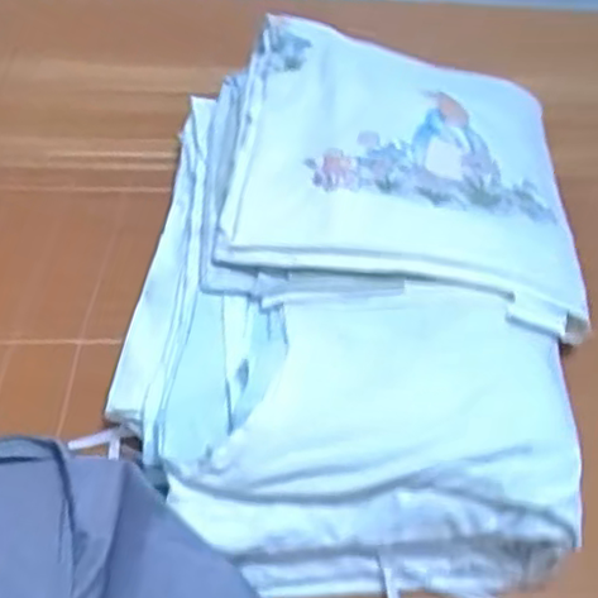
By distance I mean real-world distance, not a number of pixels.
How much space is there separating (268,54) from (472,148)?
0.213 m

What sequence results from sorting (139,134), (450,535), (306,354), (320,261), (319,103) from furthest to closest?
(139,134)
(319,103)
(320,261)
(306,354)
(450,535)

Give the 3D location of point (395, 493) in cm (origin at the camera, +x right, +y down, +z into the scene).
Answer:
(6.0, 12.2, 52.0)

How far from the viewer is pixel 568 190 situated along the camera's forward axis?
83.2cm

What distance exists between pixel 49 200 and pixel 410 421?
43.1 cm

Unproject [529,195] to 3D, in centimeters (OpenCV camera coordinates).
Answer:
(19.9, -8.9, 70.7)

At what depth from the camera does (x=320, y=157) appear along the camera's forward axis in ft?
2.279

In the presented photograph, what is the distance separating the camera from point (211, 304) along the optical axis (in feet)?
2.143

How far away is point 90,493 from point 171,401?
82 millimetres

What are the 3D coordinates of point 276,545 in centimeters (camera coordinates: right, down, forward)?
(-1.4, 15.4, 52.3)

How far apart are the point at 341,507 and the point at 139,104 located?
1.719 ft

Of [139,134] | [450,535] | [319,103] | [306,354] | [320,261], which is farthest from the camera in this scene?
[139,134]

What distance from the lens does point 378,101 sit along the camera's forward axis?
2.365 ft

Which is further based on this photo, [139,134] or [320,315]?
[139,134]

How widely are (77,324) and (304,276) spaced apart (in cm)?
19.4

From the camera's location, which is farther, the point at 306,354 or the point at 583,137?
the point at 583,137

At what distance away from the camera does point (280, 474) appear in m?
0.520

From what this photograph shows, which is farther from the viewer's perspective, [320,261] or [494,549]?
[320,261]

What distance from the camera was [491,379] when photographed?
1.837ft

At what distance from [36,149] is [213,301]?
29.8 centimetres

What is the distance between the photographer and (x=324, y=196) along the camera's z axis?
672 mm

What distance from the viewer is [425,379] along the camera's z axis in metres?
0.558

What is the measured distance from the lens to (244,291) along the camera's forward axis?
65.8 centimetres
